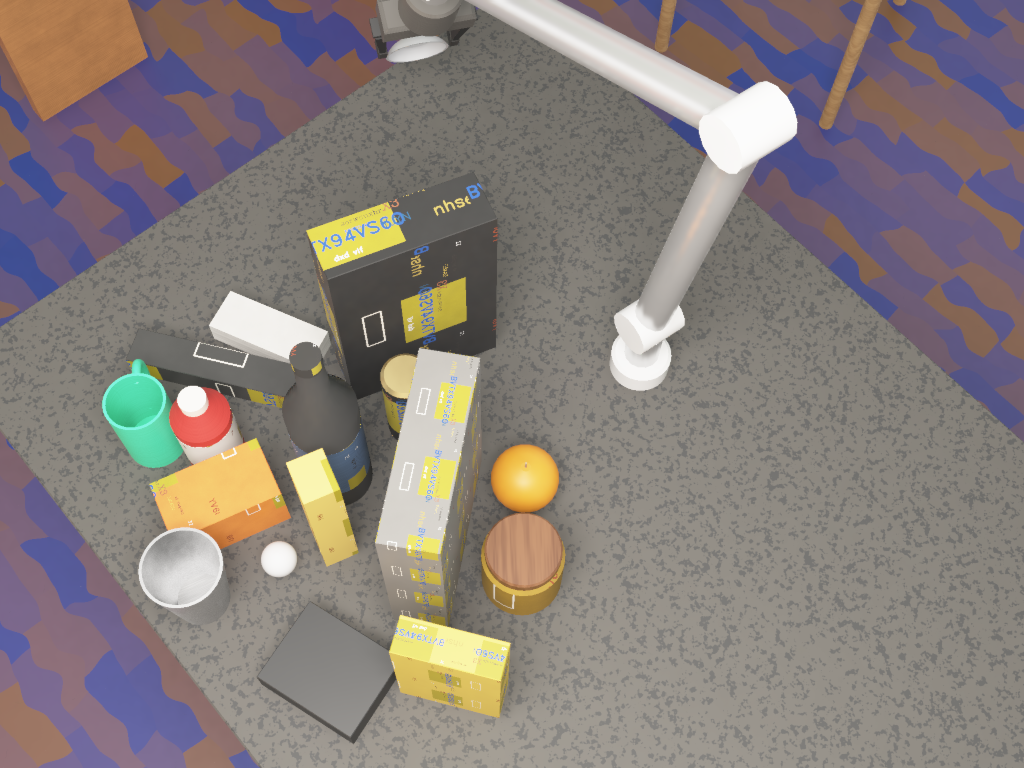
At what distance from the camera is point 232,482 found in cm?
137.8

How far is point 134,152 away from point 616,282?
1376 mm

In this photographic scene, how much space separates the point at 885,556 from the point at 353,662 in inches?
23.44

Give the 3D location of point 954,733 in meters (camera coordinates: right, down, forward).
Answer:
(0.464, 0.366, 1.354)

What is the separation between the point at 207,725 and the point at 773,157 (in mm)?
1522

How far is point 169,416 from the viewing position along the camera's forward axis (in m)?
1.39

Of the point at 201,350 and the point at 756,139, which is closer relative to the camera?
the point at 756,139

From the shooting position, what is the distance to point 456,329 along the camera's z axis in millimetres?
1456

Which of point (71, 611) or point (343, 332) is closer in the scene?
point (343, 332)

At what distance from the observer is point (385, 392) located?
1.38 metres

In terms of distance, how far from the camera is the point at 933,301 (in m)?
2.46

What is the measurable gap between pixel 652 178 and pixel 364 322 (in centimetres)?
48.6

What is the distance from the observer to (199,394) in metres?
1.36

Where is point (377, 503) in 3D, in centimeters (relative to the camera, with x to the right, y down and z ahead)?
(-15.1, 13.4, 145.3)

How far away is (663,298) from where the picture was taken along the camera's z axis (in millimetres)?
1323

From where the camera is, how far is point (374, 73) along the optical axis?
2.68 meters

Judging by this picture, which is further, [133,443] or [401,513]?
[133,443]

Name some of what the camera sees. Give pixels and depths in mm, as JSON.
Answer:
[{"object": "bottle", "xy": [327, 421], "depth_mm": 1267}, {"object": "bowl", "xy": [416, 48], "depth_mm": 1615}]
